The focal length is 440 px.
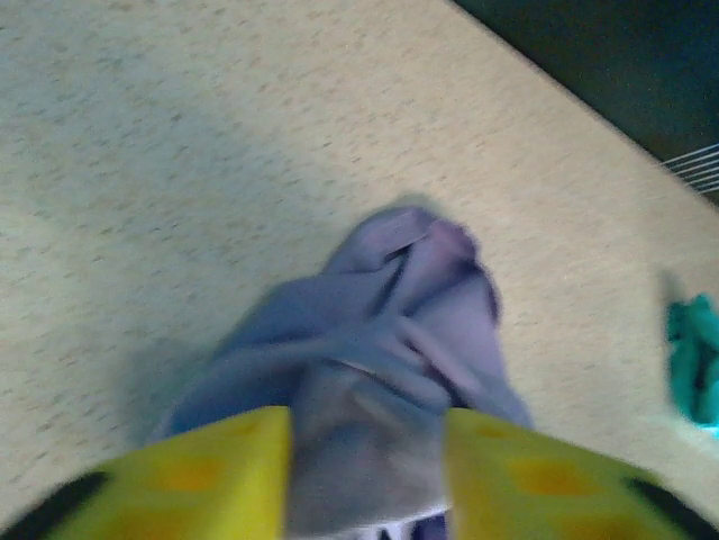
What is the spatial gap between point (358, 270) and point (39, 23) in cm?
20.3

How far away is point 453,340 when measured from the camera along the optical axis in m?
0.285

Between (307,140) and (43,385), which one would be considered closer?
(43,385)

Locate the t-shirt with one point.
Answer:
[393,327]

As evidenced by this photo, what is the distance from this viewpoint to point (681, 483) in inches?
18.62

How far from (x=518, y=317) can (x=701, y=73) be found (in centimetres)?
31.1

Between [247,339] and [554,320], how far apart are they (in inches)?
11.18

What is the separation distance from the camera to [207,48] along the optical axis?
24.7 centimetres

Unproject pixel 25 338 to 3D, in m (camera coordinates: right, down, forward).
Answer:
(-0.142, 0.029, 0.184)

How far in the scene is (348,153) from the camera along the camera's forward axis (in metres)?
0.292

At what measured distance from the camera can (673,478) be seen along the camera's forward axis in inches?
18.38

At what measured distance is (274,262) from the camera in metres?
0.251

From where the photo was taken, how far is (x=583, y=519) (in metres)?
0.058

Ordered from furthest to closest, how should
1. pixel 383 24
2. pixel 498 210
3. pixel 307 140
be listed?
1. pixel 498 210
2. pixel 383 24
3. pixel 307 140

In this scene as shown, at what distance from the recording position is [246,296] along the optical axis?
24.0 centimetres

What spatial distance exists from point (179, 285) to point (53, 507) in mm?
174

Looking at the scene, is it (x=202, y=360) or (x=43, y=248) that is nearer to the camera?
(x=43, y=248)

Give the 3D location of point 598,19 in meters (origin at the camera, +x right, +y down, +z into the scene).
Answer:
(0.210, -0.219, 0.379)
